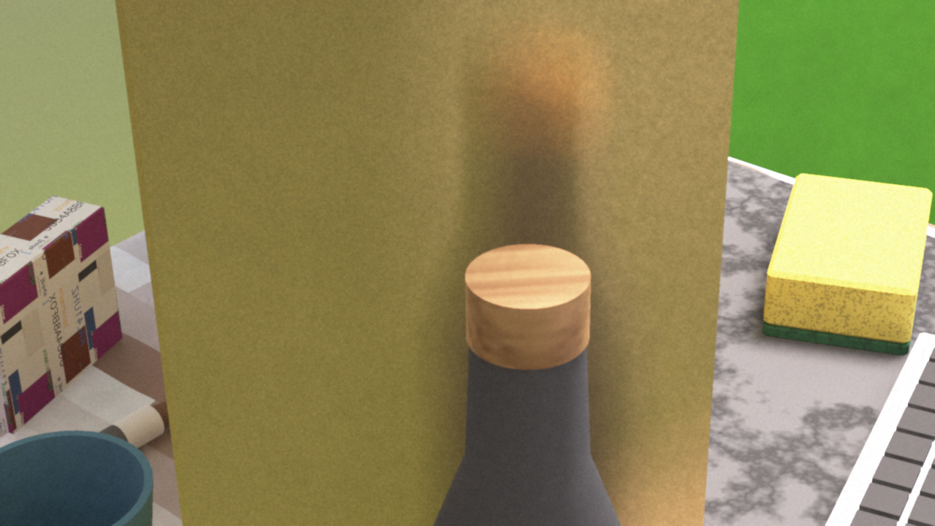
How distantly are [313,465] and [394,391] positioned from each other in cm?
3.7

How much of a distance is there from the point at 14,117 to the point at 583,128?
7.022 ft

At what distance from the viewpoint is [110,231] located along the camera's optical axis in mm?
2181

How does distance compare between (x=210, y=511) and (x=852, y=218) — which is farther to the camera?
(x=852, y=218)

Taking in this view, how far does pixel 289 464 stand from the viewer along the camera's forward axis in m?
0.516

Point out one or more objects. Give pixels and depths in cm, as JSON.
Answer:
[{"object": "sponge", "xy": [848, 264], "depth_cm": 79.0}]

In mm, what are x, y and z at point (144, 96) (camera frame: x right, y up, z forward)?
(-86, 44, 456)

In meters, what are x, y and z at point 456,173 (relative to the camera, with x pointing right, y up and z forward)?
(-0.003, 0.024, 0.463)

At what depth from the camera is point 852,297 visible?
780 millimetres

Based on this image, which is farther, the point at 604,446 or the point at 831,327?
the point at 831,327

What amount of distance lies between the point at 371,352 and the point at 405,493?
0.169 ft

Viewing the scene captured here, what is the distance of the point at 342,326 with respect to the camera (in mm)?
490

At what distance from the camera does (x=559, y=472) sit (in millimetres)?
423

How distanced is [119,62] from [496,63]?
7.459ft

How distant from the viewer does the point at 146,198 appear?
1.569 feet

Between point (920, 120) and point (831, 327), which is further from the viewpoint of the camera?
point (920, 120)

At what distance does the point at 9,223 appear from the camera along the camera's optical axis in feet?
7.228

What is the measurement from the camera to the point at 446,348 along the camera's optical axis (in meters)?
0.492
